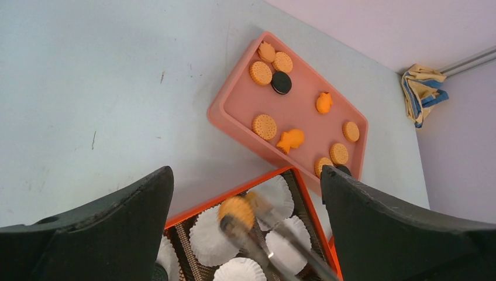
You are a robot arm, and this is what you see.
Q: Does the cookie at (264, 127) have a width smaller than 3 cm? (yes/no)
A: No.
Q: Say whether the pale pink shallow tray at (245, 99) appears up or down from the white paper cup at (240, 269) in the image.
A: Up.
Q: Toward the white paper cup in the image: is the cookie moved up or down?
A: Down.
